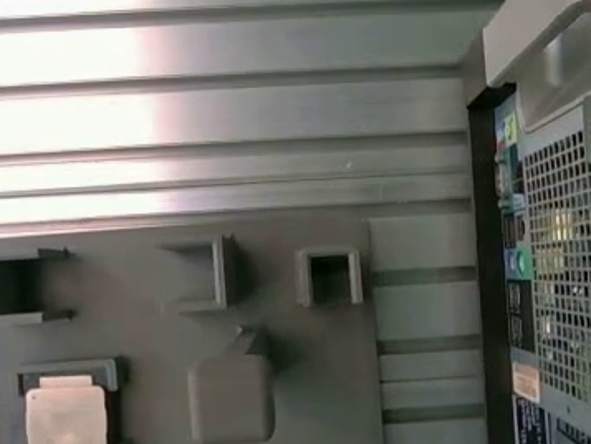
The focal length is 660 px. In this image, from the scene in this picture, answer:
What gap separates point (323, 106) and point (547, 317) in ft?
0.562

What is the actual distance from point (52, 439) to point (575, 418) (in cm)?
26.4

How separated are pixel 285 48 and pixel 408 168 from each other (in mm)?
100

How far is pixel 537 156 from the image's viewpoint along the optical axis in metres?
0.306

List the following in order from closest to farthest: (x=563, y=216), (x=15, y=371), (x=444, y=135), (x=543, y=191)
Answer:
(x=563, y=216)
(x=543, y=191)
(x=15, y=371)
(x=444, y=135)

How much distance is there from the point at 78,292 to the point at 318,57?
193mm

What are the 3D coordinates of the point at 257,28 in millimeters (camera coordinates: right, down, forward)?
(-22, -113, 389)

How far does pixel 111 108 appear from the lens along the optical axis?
0.386 m

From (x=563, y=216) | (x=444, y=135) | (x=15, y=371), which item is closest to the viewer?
(x=563, y=216)

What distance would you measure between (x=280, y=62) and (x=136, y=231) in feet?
0.421

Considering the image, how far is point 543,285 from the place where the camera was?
0.308 m

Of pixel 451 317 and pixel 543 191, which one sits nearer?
pixel 543 191

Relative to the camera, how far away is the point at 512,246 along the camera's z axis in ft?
1.140

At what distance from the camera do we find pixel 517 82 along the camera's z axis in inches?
12.90

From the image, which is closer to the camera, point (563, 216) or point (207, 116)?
point (563, 216)

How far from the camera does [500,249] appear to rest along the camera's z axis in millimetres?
362

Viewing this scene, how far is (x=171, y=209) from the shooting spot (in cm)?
38.1

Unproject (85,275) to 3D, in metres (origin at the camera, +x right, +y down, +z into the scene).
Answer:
(-0.119, 0.031, 0.374)

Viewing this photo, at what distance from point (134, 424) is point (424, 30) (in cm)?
28.2

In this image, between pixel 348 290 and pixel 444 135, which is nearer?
pixel 348 290

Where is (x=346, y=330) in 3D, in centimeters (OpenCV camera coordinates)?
(2.9, 6.2, 37.2)

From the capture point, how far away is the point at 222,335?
37.0cm

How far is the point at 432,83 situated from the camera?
0.386 m
